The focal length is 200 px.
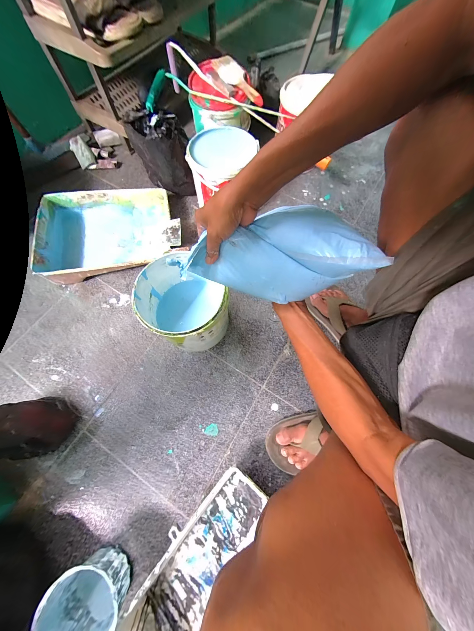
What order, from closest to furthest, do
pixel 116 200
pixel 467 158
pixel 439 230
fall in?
1. pixel 467 158
2. pixel 439 230
3. pixel 116 200

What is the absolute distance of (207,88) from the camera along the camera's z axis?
0.59 metres

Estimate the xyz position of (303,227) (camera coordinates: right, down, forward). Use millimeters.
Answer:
(90, -120, 277)

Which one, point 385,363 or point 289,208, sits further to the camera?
point 289,208

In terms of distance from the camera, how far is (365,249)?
0.812 ft

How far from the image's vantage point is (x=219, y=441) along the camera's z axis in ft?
1.53

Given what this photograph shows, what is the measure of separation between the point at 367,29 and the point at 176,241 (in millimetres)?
1454

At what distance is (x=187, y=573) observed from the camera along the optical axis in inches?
15.27

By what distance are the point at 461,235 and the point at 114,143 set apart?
1094 mm

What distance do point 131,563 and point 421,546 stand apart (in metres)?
0.52

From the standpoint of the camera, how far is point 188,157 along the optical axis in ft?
1.69

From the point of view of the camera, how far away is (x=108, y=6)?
1.822 feet

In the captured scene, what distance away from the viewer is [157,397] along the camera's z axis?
49.7 cm

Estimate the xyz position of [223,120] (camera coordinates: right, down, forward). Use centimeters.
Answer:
(-3.8, -57.1, 59.3)

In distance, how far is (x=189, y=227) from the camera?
67.5cm

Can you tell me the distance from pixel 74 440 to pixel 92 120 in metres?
1.07

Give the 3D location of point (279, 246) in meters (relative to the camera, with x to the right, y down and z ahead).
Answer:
(0.060, -0.097, 0.284)

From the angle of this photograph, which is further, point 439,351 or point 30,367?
point 30,367

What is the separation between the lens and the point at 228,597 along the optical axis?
14.5cm

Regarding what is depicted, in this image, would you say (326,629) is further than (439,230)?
No

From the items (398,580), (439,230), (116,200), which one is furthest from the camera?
(116,200)

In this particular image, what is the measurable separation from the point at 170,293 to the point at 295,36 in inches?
80.13

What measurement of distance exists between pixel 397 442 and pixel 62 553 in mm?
634
